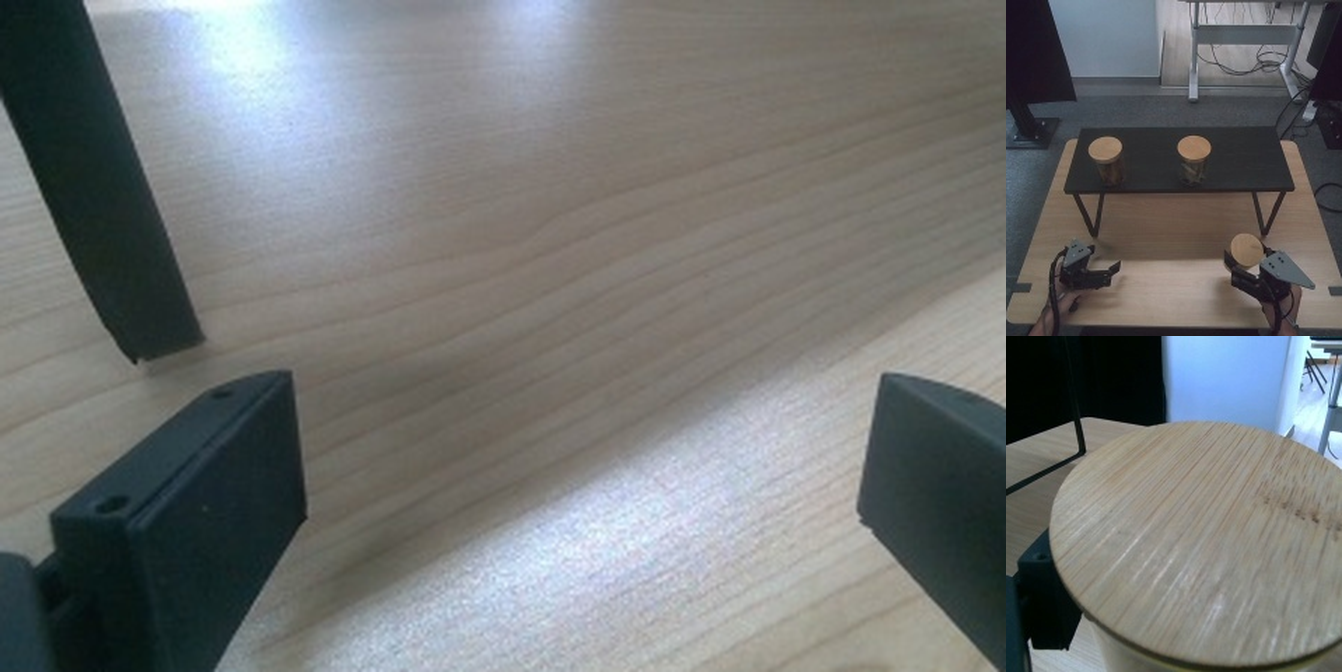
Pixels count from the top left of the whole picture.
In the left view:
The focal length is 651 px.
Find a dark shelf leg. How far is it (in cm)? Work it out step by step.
Pixel: (93, 192)
Opposite edges: (40, 186), (131, 143)
Apparent span = sqrt((131 - 40)^2 + (186 - 143)^2) = 101 px
True span ≈ 1.4 cm
Distance from the camera = focal length * true span / apparent span = 651 * 1.4 / 101 = 9.0 cm
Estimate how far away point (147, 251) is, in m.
0.111
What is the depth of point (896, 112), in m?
0.248
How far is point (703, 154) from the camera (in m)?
0.212
